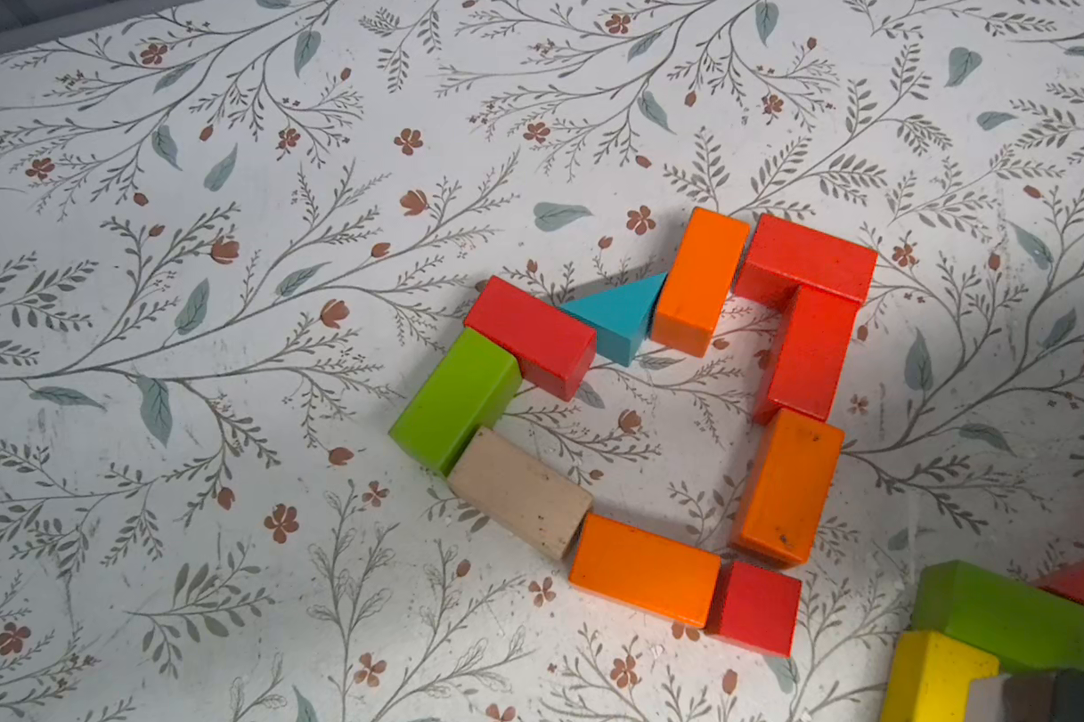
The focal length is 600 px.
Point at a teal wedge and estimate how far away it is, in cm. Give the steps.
Position in the image: (615, 322)
Edge pixels: (612, 289), (633, 357)
Size in pixels = sqrt((633 - 612)^2 + (357 - 289)^2) = 71 px
Real size: about 3.2 cm
Distance from the camera = focal length * real size / size in pixels = 600 * 3.2 / 71 = 27.0 cm
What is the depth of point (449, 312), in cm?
31.6
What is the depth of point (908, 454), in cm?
29.1
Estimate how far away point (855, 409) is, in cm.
29.8
